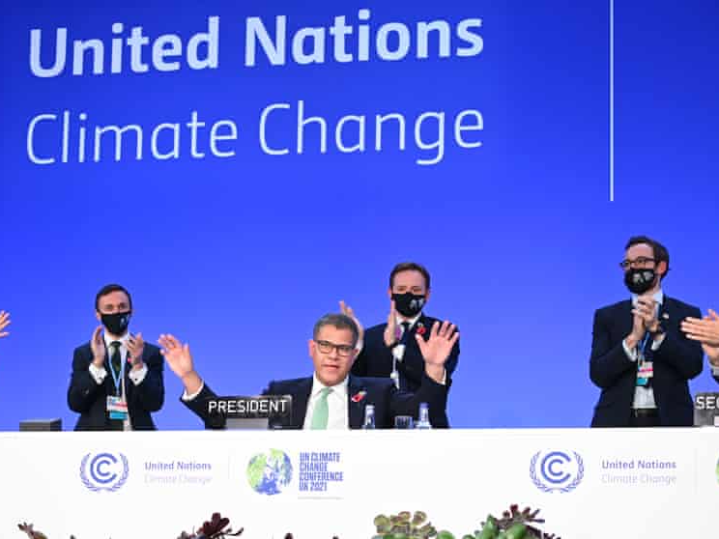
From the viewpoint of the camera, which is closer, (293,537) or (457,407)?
(293,537)

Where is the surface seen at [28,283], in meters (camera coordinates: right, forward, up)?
(-1.66, 6.42, -0.07)

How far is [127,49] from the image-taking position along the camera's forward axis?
20.9ft

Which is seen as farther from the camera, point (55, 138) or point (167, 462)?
point (55, 138)

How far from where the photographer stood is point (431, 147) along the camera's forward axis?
19.5ft

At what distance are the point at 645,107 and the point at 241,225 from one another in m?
1.96

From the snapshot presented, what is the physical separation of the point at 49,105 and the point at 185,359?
234cm

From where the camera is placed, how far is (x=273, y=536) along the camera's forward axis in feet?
10.6

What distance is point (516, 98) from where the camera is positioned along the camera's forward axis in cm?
592

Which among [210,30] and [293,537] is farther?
[210,30]

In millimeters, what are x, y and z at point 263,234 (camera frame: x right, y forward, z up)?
(-461, 6178, 169)

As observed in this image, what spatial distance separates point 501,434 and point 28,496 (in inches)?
49.9

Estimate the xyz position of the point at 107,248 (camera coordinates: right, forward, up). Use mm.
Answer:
(-1241, 6336, 102)

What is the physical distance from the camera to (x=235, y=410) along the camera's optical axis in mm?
3784

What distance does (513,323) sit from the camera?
231 inches

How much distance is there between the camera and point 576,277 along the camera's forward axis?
5.81 meters

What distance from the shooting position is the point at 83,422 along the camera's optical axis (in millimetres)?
5369

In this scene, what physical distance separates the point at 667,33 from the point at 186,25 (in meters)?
2.28

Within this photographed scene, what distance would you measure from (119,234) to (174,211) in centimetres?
31

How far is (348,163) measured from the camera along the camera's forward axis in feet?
19.9

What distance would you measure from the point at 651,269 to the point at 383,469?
228 centimetres
